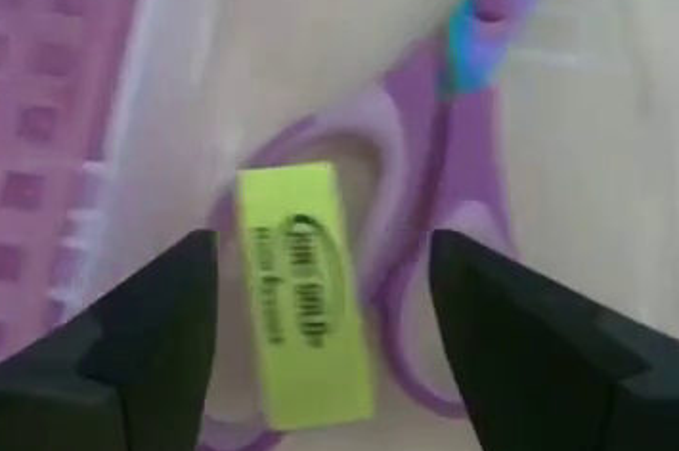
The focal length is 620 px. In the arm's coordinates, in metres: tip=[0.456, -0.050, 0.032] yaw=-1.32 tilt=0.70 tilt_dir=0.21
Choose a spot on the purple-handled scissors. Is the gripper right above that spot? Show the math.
Purple-handled scissors: at (421, 115)
Where the gripper would land: (321, 270)
Error right in the picture: about 0.025 m
Error up in the picture: about 0.036 m
Picture right, in the arm's axes = (cos(yaw), sin(yaw)) = (cos(-1.32), sin(-1.32)) = (0.248, -0.969)
Picture up, in the arm's axes = (-sin(yaw), cos(yaw)) = (0.969, 0.248)
Move = error right * picture right + error up * picture up = 0.025 * (0.248, -0.969) + 0.036 * (0.969, 0.248) = (0.041, -0.015) m
New position = tip + move = (0.456, -0.050) + (0.041, -0.015) = (0.497, -0.065) m
Length of the move = sqrt(0.041^2 + (-0.015)^2) = 0.044 m
Lined up (within 0.02 m)? 0.044 >= 0.02, so no
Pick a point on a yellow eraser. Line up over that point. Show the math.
Yellow eraser: at (314, 364)
Where the gripper would land: (321, 270)
Error right in the picture: about -0.001 m
Error up in the picture: about -0.017 m
Picture right, in the arm's axes = (cos(yaw), sin(yaw)) = (cos(-1.32), sin(-1.32)) = (0.248, -0.969)
Picture up, in the arm's axes = (-sin(yaw), cos(yaw)) = (0.969, 0.248)
Move = error right * picture right + error up * picture up = -0.001 * (0.248, -0.969) + (-0.017) * (0.969, 0.248) = (-0.017, -0.003) m
New position = tip + move = (0.456, -0.050) + (-0.017, -0.003) = (0.439, -0.053) m
Length of the move = sqrt((-0.017)^2 + (-0.003)^2) = 0.017 m
Lined up already (within 0.02 m)? 0.017 < 0.02, so yes
